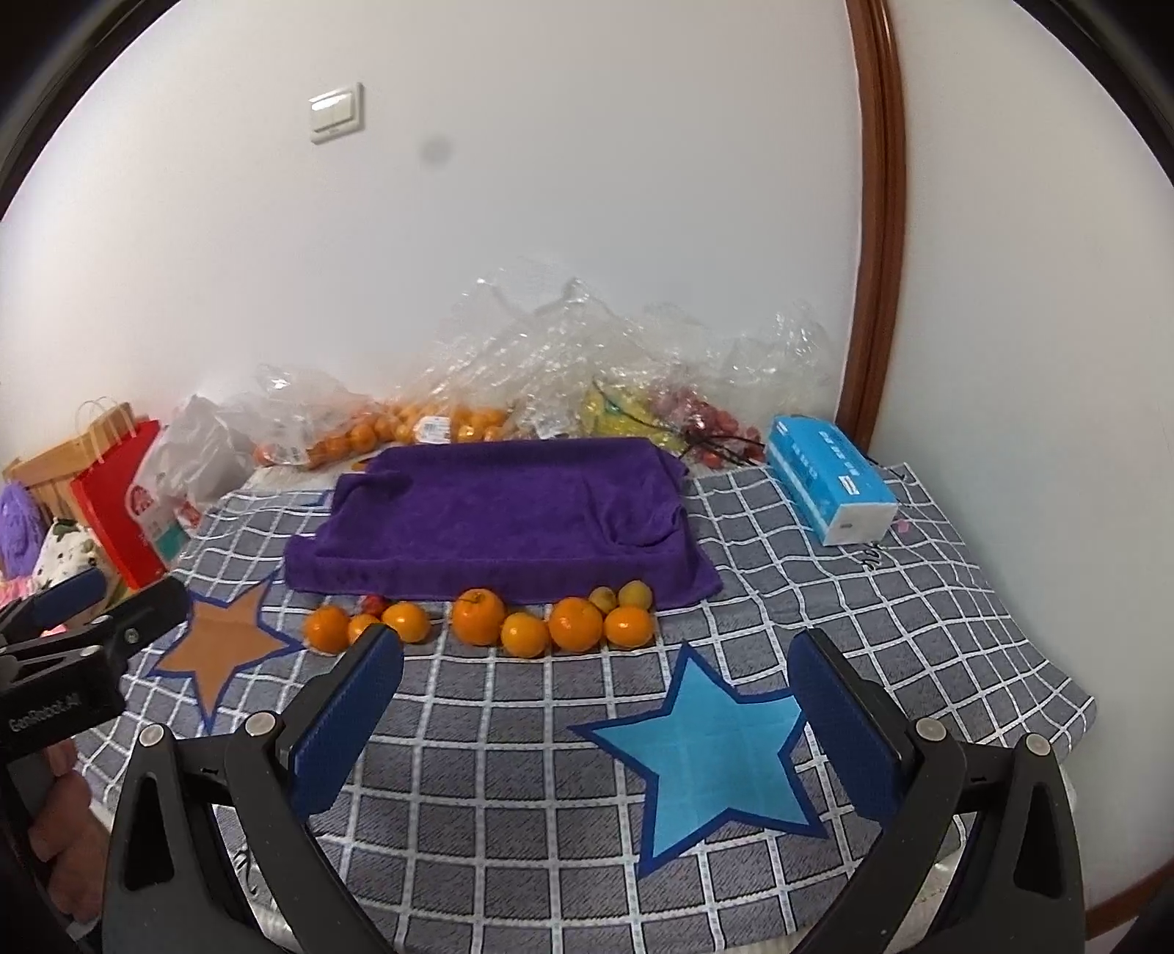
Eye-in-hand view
Operator: Which has more distance from the camera: the yellowish fruit at [633, 594] or the purple towel at [536, 521]?
Robot: purple towel
Operator: Edge to edge, how wide is the big orange at [577, 624]? Give it in centimeters. Just the number.
Robot: 4.0
Operator: Farther one, the blue tissue pack at [841, 498] or the big orange at [577, 624]?
Robot: blue tissue pack
